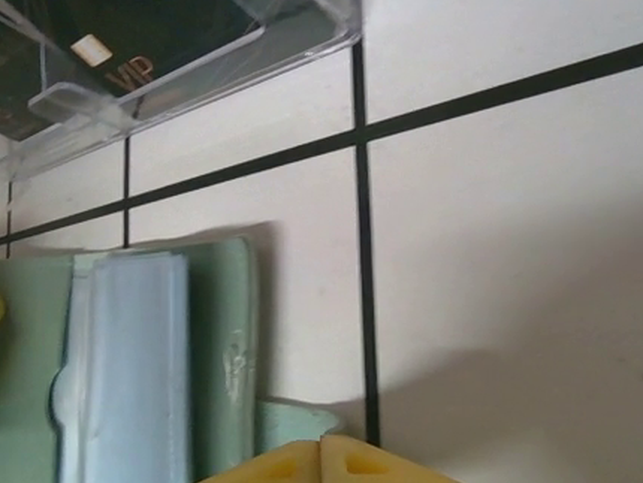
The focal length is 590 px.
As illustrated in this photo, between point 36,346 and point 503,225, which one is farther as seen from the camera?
point 36,346

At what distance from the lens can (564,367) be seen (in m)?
0.103

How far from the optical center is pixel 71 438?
0.200 meters

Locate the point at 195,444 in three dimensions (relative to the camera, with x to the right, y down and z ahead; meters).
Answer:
(-0.032, 0.052, 0.148)

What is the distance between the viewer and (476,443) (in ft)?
0.366

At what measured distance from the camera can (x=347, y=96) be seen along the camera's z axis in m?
0.140

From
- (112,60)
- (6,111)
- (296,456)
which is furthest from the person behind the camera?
(6,111)

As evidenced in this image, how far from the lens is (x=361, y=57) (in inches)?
5.45

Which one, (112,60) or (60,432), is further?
(60,432)

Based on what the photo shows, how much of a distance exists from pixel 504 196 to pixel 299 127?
58 millimetres

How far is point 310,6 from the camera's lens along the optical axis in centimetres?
13.5

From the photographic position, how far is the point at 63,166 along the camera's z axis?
233mm

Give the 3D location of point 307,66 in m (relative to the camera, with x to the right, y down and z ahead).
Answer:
(-0.004, -0.044, 0.150)

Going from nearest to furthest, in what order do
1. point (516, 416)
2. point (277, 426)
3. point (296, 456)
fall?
point (296, 456), point (516, 416), point (277, 426)

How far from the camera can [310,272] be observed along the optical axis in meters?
0.143

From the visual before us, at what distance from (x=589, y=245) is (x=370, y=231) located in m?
0.047

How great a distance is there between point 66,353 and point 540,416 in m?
0.167

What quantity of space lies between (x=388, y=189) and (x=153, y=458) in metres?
0.092

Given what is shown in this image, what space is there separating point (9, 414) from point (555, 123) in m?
0.211

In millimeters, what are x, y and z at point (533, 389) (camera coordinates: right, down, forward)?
(38, 27, 106)

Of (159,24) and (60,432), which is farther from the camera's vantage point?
(60,432)

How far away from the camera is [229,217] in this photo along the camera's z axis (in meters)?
0.165

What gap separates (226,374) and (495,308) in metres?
0.068
